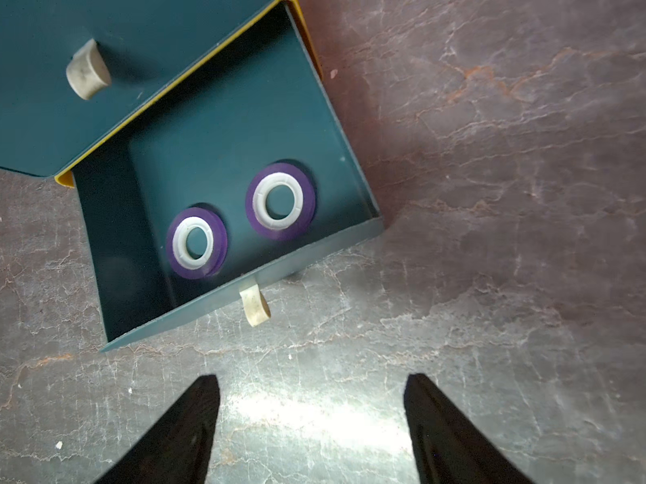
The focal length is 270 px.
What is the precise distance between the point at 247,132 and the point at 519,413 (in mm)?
252

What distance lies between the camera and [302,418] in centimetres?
19.3

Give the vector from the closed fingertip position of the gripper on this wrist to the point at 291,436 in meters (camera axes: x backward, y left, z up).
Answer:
(-0.098, 0.018, -0.079)

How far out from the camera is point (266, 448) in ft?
0.648

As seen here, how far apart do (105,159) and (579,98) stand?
0.333 m

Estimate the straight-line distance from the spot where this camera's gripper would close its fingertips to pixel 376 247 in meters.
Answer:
0.112

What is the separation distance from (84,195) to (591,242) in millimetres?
323

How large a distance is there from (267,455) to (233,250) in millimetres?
142

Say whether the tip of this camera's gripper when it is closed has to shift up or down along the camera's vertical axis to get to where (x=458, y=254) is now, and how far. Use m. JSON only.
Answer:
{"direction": "up", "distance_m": 0.042}

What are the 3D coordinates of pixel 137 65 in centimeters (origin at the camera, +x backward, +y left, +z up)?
(-13.2, 9.6, 8.4)

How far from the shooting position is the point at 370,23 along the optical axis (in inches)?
8.04

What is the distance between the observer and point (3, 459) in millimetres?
266

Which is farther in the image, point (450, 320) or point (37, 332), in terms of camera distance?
point (37, 332)

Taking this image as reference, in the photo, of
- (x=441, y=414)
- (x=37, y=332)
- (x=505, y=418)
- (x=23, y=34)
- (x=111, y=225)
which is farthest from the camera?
(x=37, y=332)

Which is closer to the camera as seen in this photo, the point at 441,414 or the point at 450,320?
the point at 441,414

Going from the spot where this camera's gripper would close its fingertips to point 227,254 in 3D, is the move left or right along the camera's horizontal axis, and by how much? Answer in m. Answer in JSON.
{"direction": "left", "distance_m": 0.073}

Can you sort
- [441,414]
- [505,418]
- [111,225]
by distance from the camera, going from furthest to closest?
[111,225] > [505,418] > [441,414]

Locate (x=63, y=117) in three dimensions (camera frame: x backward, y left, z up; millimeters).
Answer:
(-137, 140, 63)

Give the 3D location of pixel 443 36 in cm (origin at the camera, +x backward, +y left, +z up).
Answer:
(-19.0, -8.3, 13.2)

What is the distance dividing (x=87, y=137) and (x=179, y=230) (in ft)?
0.284

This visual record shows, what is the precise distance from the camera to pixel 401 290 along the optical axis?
183 millimetres

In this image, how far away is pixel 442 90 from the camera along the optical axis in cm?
18.7

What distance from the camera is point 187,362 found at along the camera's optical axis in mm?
221

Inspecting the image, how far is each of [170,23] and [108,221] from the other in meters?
0.142

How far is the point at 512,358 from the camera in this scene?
0.165m

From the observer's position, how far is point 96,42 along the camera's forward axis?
0.378 feet

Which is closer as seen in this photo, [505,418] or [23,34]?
[23,34]
